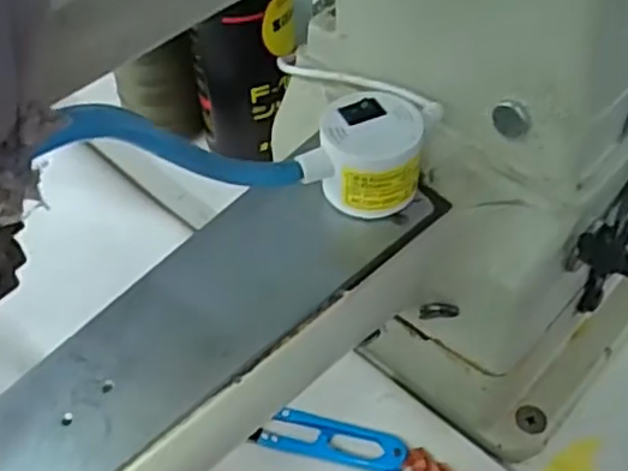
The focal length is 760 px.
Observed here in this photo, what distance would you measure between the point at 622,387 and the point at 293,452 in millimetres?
176

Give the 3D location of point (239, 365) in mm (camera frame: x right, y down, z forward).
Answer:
(-24, 41, 241)

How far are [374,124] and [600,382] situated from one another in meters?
0.218

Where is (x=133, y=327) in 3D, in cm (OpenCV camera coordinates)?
(-5.8, 3.0, 24.7)

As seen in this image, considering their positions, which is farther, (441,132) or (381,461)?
(381,461)

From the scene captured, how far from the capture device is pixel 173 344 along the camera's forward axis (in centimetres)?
24.4

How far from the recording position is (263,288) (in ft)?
0.852

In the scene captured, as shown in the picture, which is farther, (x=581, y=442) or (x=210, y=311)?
(x=581, y=442)

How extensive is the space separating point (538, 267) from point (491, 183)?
38 millimetres

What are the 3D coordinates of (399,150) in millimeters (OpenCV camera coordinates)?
(29, -29, 259)

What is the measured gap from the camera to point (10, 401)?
0.232 metres

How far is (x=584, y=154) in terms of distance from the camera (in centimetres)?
27.5

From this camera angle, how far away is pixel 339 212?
27.9cm

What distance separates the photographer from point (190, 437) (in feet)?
0.771

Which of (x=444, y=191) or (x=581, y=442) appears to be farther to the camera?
(x=581, y=442)

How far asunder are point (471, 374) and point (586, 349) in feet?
0.311

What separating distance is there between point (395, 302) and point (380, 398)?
0.342 ft

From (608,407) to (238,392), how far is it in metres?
0.231

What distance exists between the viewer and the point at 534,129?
0.275m

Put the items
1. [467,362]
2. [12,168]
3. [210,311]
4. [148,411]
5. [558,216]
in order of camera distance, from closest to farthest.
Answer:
[12,168]
[148,411]
[210,311]
[558,216]
[467,362]

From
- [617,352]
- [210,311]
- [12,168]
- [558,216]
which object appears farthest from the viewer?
[617,352]

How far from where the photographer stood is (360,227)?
0.274 m

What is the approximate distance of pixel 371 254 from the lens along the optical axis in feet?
0.877
